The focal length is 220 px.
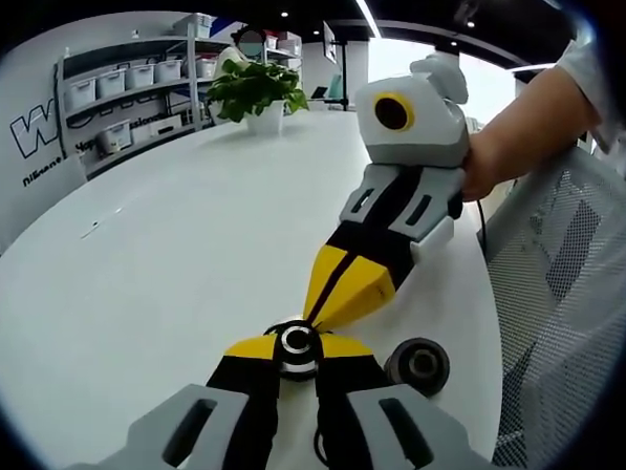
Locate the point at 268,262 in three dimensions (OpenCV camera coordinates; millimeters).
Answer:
(-41, 26, 205)

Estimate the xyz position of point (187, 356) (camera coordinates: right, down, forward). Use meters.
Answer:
(-0.089, 0.087, 0.123)

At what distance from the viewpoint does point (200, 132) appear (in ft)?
3.31

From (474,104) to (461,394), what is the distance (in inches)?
225.67

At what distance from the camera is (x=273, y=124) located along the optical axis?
0.72 metres

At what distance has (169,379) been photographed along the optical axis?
0.345 feet

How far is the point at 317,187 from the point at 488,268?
0.28 meters

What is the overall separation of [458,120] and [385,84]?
0.172ft

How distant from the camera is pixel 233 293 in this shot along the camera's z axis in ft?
0.57

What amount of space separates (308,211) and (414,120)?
0.19 m

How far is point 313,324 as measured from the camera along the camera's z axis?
11.1 centimetres

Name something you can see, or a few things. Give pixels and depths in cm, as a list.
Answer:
- small metal wheel (297,342): 12.1 cm

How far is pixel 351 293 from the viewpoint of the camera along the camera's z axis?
0.11 meters

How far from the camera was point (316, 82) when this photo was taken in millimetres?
4376

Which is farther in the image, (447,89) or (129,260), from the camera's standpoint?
(129,260)

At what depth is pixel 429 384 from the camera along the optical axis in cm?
9.3

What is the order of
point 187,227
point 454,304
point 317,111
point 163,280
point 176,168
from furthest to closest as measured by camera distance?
point 317,111 > point 176,168 > point 187,227 > point 163,280 > point 454,304

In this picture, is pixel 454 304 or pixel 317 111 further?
pixel 317 111
